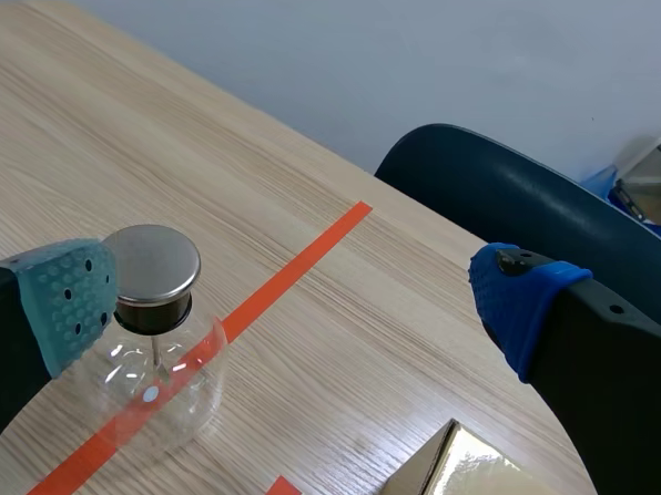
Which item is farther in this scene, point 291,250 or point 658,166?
point 658,166

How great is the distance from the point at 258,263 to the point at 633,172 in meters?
1.60

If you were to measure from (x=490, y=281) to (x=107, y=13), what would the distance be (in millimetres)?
902

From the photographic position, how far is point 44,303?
85 mm

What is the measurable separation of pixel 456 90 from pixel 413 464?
105.5cm

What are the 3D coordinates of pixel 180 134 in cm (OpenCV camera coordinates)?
(-18.8, -14.2, 54.4)

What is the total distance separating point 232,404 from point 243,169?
0.964ft

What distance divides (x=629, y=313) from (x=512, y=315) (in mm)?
25

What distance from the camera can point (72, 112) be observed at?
525 millimetres

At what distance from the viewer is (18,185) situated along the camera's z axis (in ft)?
1.39

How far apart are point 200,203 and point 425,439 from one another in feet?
1.04

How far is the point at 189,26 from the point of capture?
0.83 m

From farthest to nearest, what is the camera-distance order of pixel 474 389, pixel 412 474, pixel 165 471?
pixel 474 389 > pixel 165 471 > pixel 412 474

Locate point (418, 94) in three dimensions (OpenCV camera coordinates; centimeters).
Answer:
(22.3, -38.7, 109.3)

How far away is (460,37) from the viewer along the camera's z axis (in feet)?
3.34

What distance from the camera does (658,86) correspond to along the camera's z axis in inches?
54.83

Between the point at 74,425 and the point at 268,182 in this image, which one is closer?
the point at 74,425

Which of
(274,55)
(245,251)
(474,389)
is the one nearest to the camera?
(474,389)

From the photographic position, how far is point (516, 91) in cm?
118.7

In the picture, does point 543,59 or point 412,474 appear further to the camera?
point 543,59

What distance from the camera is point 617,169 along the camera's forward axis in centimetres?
154.1

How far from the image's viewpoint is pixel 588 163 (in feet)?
4.98

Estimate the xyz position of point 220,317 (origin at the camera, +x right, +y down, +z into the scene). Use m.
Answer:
(-0.094, 0.060, 0.372)
